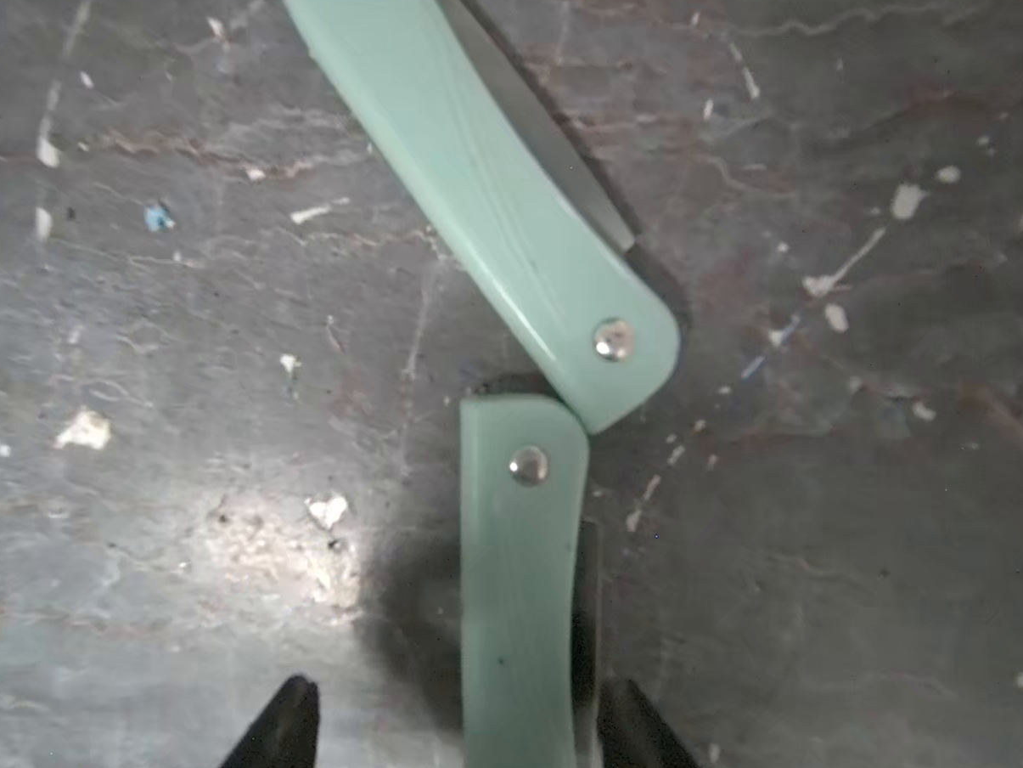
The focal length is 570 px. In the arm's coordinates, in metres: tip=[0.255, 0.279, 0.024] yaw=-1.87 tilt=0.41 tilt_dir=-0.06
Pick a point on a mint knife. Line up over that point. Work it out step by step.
Mint knife: pixel (519, 662)
Where the gripper would land: (474, 673)
Gap right in the picture ≈ 0.008 m
Gap up in the picture ≈ 0.002 m
Picture right, in the arm's axes = (cos(yaw), sin(yaw)) = (cos(-1.87), sin(-1.87)) = (-0.295, -0.956)
Picture up, in the arm's axes = (-sin(yaw), cos(yaw)) = (0.956, -0.295)
Move = gap right × picture right + gap up × picture up = 0.008 × (-0.295, -0.956) + 0.002 × (0.956, -0.295) = (0.000, -0.008) m
New position = tip + move = (0.255, 0.279) + (0.000, -0.008) = (0.255, 0.271) m
Distance to move = √(0.000² + (-0.008)²) = 0.008 m
Already lined up (within 0.02 m)? 0.008 < 0.02, so yes
